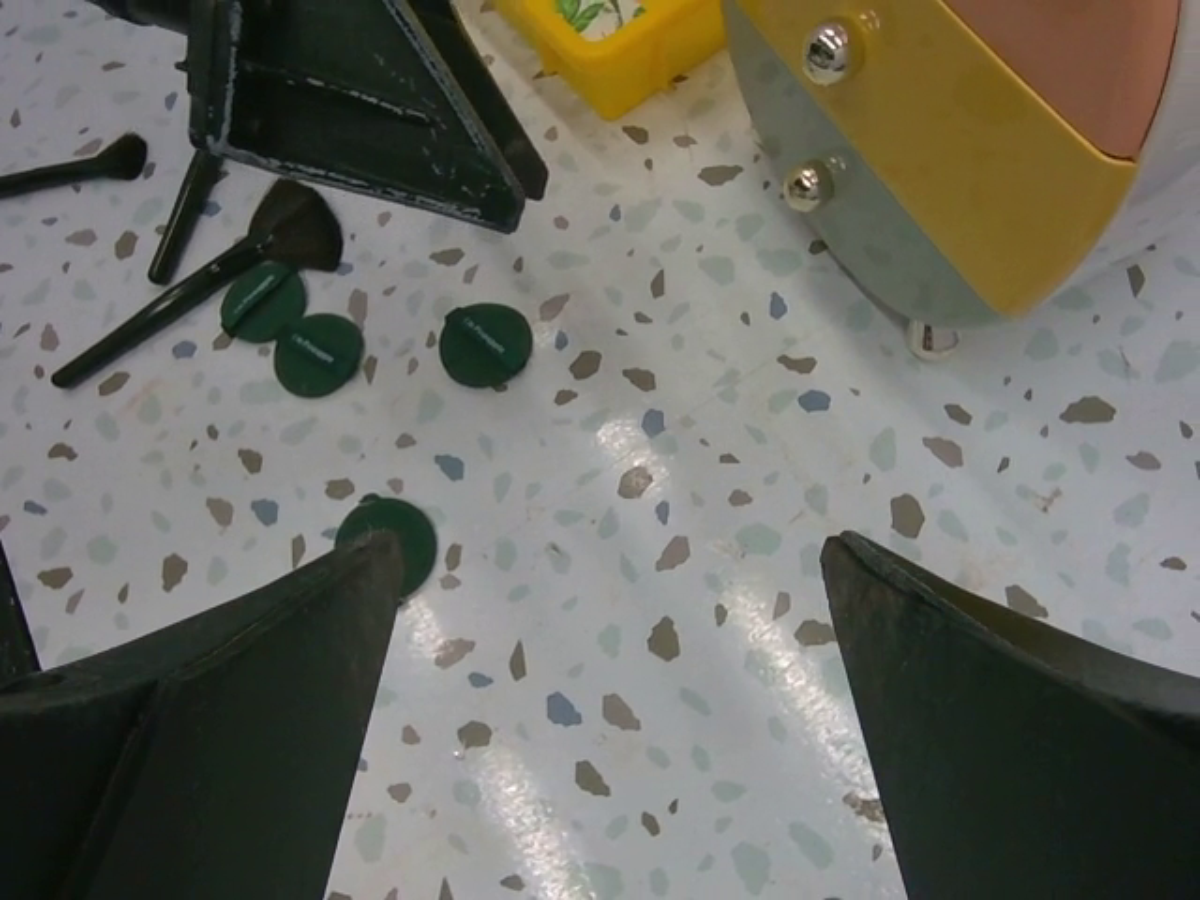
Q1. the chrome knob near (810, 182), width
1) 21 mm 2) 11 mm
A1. 1

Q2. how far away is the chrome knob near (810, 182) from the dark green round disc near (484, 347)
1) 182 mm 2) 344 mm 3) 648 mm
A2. 1

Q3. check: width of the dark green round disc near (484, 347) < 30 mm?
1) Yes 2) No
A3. 2

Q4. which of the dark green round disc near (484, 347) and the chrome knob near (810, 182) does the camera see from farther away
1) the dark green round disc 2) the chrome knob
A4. 1

